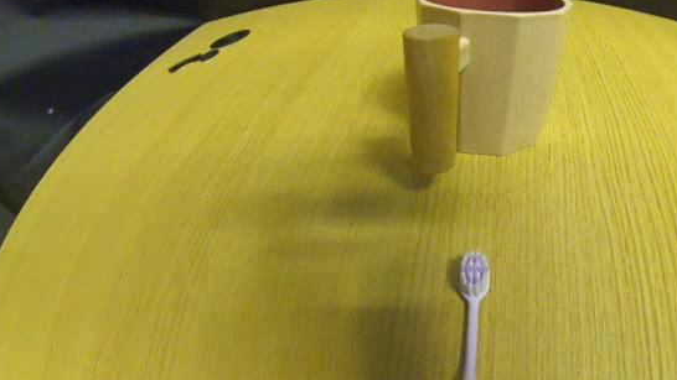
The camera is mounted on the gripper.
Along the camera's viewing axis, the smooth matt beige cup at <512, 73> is 7in out.
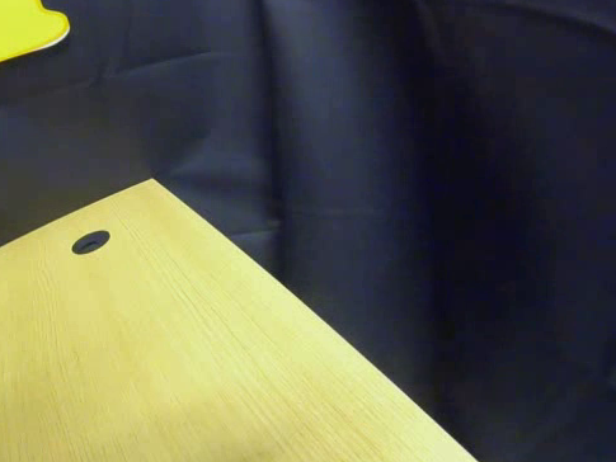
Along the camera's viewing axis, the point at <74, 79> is 18in out.
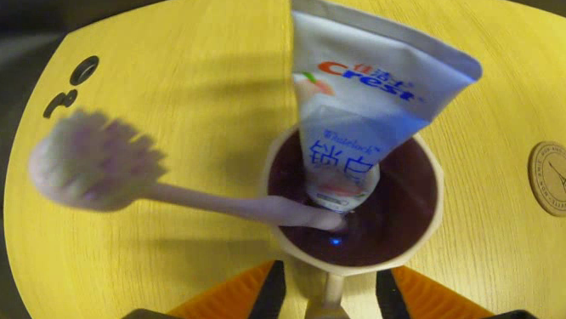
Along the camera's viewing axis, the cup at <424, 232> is 4in out.
